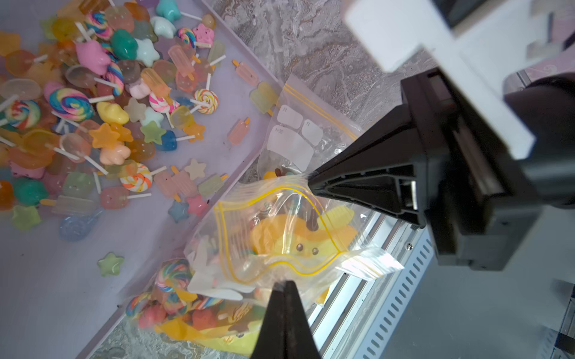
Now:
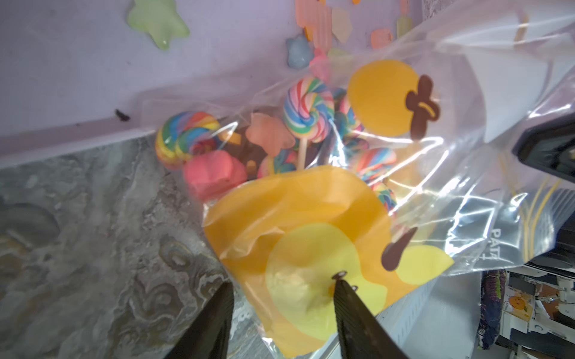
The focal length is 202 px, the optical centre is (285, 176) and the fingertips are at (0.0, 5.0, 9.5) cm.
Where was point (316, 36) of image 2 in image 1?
[183, 192]
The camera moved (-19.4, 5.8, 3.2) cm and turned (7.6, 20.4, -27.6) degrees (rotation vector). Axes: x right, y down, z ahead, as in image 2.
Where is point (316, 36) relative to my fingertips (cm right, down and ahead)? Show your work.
Match in image 1: (183, 192)
Lens distortion: small
Without the rotation = (183, 192) rotated by (-7.6, -20.4, 27.6) degrees = (68, 142)
Parallax in x = 68 - 316 = -248 px
Pixels from centre = 68 - 285 = -217 px
Depth = (focal length * move right - pixels from centre * move ahead) / parallax = (202 * (-19.4) - (-217) * 3.2) / (-248) = (-3918.8 - (-694.4)) / (-248) = -3224.4 / (-248) = 13.0 cm
Right of the camera ~ 2.0 cm
Down from the camera ~ -8.4 cm
Offset = (right, down, depth) - fingertips = (2.0, -8.4, 13.0) - (0.0, 5.0, 9.5) = (2.0, -13.4, 3.5) cm
Would closing now pinch that exact spot? no
